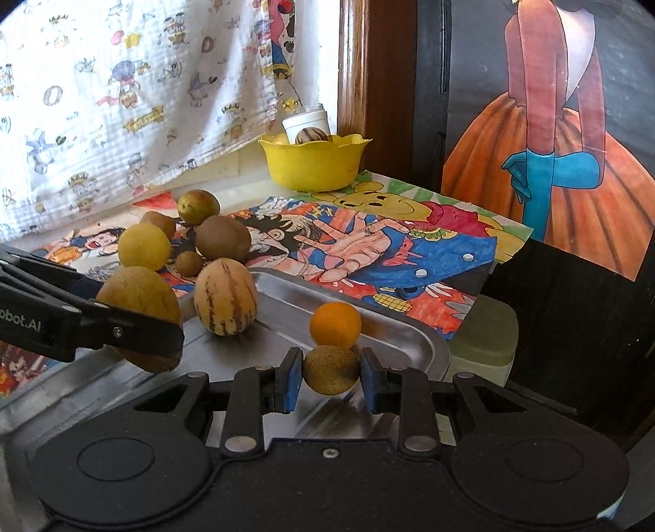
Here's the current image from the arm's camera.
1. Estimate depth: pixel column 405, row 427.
Approx. 6.1 centimeters
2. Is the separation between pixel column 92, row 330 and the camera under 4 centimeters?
Nope
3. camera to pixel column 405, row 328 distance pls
Approx. 19.7 centimeters
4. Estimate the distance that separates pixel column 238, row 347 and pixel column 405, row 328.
Approx. 11.5 centimeters
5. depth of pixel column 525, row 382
Approx. 78.4 centimeters
